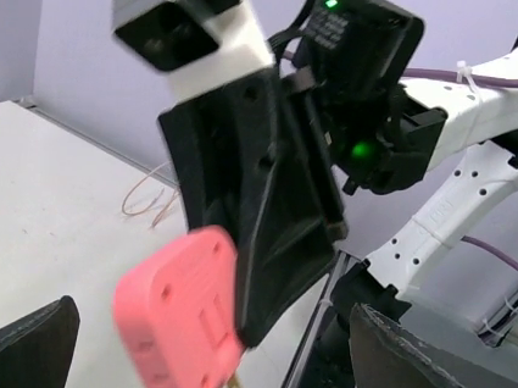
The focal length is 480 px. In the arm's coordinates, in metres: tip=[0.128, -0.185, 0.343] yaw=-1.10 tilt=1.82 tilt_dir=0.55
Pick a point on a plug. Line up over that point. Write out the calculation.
Plug: at (174, 303)
Where the gripper would land: (190, 364)
Gap right in the image ≈ -0.011 m
Gap up in the image ≈ 0.012 m
Image right, in the arm's axes = (cos(yaw), sin(yaw)) = (cos(-1.10), sin(-1.10)) = (0.454, -0.891)
Image up, in the arm's axes = (-sin(yaw), cos(yaw)) = (0.891, 0.454)
Move = gap right × image right + gap up × image up = -0.011 × (0.454, -0.891) + 0.012 × (0.891, 0.454) = (0.006, 0.015) m
New position = tip + move = (0.128, -0.185) + (0.006, 0.015) = (0.134, -0.170) m
Length of the move = √(0.006² + 0.015²) = 0.016 m
Lined up before moving (within 0.02 m)? 0.016 < 0.02, so yes
